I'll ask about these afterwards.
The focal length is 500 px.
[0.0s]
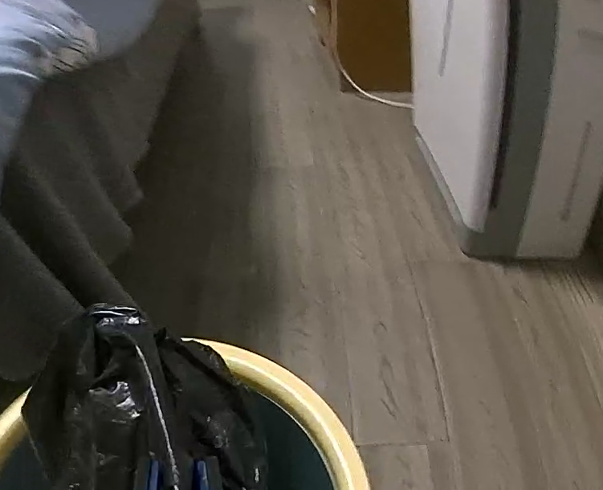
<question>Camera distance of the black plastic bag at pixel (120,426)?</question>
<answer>12.2 cm</answer>
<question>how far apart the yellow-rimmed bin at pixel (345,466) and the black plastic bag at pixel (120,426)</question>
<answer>16.6 cm</answer>
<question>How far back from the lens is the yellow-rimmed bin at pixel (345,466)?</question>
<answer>25.1 cm</answer>
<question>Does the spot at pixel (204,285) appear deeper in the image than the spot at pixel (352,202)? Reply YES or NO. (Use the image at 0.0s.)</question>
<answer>NO</answer>
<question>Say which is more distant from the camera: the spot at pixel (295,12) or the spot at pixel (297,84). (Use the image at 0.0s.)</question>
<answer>the spot at pixel (295,12)</answer>
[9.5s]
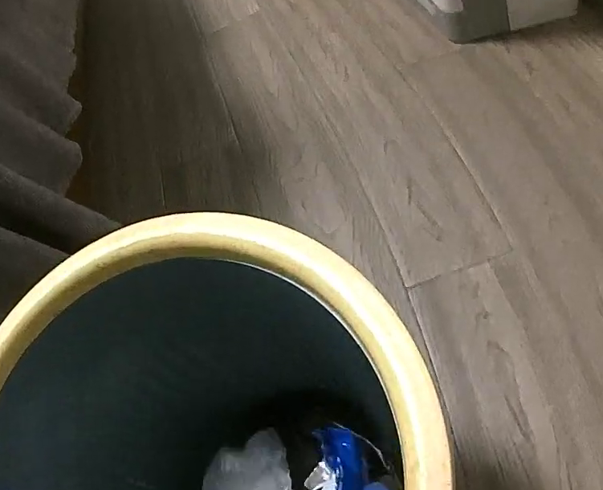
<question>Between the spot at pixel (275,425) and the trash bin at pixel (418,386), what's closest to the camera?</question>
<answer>the trash bin at pixel (418,386)</answer>
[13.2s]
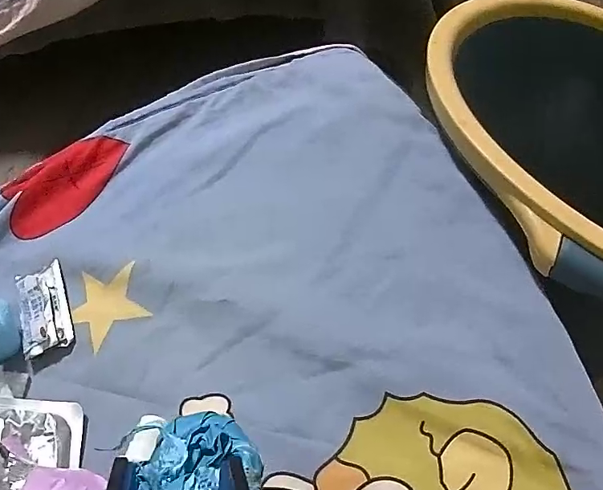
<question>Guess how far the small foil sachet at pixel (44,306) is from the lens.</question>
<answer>24.3 cm</answer>
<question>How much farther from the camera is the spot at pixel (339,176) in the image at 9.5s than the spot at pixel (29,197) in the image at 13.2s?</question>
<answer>28.6 cm</answer>
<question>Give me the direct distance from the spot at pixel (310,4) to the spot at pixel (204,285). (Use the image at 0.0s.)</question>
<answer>187.4 cm</answer>
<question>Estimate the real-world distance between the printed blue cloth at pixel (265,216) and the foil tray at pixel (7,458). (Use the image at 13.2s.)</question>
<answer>17.8 cm</answer>
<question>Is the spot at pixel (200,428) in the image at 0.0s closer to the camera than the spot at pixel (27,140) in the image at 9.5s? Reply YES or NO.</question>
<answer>YES</answer>
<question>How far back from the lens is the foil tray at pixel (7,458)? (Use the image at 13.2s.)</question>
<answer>17.7 cm</answer>
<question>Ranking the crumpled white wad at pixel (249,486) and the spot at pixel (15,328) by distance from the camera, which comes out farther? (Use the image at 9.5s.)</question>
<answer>the crumpled white wad at pixel (249,486)</answer>
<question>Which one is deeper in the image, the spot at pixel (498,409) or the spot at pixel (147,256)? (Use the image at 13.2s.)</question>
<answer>the spot at pixel (147,256)</answer>
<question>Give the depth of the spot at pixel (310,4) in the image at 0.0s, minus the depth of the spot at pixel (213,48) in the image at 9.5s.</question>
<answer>135.0 cm</answer>
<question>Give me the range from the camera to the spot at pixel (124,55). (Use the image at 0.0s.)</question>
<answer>76.4 cm</answer>
